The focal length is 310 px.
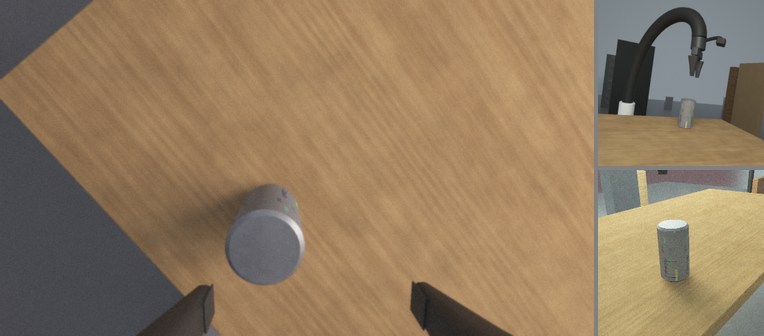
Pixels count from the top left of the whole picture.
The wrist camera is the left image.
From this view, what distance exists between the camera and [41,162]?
3.116 ft

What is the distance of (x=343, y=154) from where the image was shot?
1.199 feet

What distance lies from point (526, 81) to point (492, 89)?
4.2cm

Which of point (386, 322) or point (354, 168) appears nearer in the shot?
point (354, 168)

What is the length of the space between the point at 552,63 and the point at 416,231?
0.26 m

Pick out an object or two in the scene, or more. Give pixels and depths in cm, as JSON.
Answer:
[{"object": "can", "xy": [266, 236], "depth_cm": 24.8}]

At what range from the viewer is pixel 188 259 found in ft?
1.23

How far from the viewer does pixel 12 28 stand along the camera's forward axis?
89.6cm

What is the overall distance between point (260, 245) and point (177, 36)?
249 mm

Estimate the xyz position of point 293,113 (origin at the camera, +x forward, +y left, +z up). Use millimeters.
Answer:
(356, 4, 64)

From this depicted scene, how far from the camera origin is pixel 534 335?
410 millimetres

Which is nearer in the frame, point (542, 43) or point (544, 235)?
point (542, 43)

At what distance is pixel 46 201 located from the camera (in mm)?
967

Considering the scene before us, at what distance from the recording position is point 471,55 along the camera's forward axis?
35.7 cm

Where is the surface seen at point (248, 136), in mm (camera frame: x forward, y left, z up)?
(357, 56, 37)

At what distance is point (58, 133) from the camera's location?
1.137 feet

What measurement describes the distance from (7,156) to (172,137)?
3.126ft
